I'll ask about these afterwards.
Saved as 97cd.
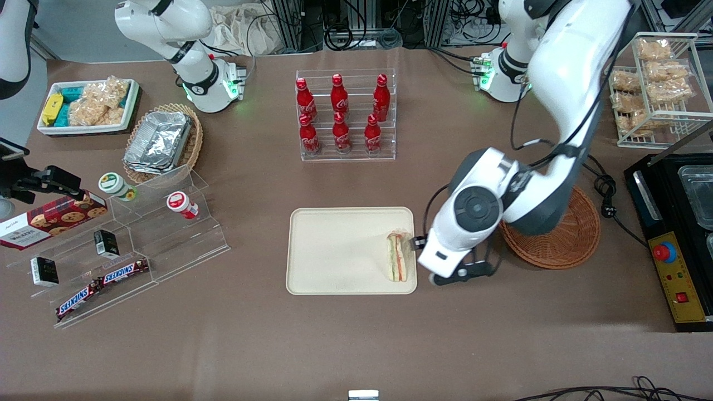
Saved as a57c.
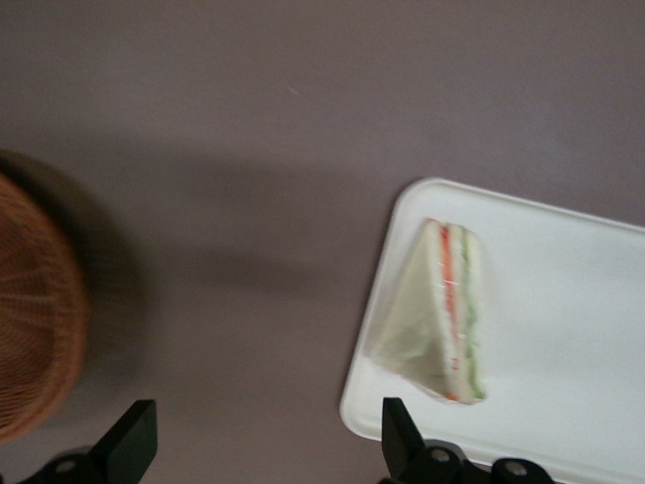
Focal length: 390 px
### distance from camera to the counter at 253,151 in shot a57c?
0.351 meters.

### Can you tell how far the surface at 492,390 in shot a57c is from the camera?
0.392 meters.

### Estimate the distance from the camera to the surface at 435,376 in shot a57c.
0.339 meters.

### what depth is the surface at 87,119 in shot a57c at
0.350 meters.

